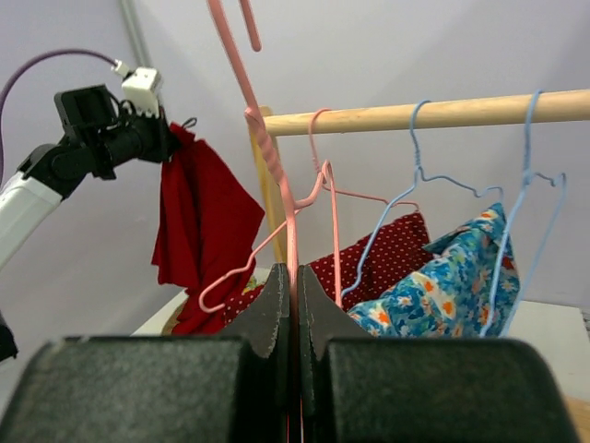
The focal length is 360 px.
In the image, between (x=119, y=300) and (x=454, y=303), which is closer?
(x=454, y=303)

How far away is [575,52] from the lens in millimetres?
645

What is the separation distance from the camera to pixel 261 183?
54.1 cm

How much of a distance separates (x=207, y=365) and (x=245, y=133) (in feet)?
3.420

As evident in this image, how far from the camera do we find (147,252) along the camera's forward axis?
3.711 feet

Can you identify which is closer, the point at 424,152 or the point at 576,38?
the point at 576,38

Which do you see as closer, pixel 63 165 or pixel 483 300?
pixel 63 165

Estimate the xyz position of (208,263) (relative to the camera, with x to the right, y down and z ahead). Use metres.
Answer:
(-0.208, 0.088, 0.835)

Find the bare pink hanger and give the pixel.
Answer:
(288, 196)

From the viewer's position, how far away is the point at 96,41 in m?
0.936

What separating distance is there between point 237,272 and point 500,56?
0.717m

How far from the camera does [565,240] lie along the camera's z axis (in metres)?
0.800

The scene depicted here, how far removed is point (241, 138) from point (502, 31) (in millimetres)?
674

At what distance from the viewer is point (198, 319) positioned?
0.872 m

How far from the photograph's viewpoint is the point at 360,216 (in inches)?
39.00

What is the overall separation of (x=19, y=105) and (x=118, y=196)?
31.5 cm

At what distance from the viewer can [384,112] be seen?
424 millimetres

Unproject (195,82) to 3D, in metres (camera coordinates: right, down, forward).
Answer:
(-0.292, -0.406, 1.021)
